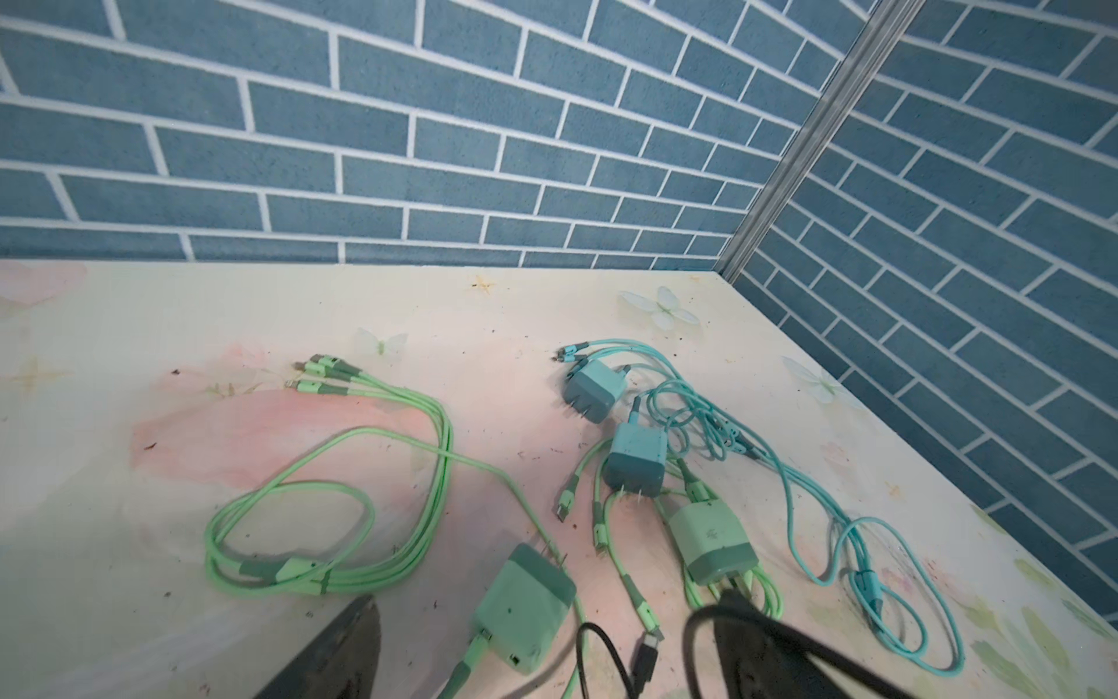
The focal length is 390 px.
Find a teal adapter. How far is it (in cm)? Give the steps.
Location: (595, 384)
Endpoints: (573, 371), (616, 402)
Size in pixels = sqrt((616 - 573)^2 + (402 - 371)^2) = 53 px
Real size: about 4.5 cm
Distance from the camera = focal length * real size / size in pixels = 390 * 4.5 / 53 = 33.1 cm
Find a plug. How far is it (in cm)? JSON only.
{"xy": [650, 644], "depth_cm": 23.7}
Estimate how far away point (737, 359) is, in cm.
50.7
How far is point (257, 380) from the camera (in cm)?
27.7
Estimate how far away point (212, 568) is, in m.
0.196
